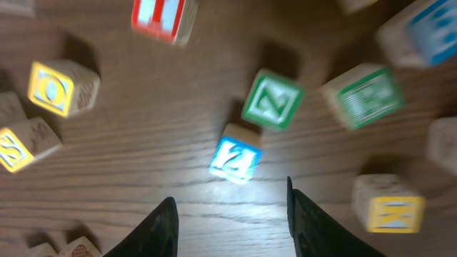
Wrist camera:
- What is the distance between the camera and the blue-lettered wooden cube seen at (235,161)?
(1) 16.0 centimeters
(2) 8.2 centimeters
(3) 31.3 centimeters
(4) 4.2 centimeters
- 1
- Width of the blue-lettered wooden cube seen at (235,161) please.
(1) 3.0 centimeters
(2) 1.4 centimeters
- 1
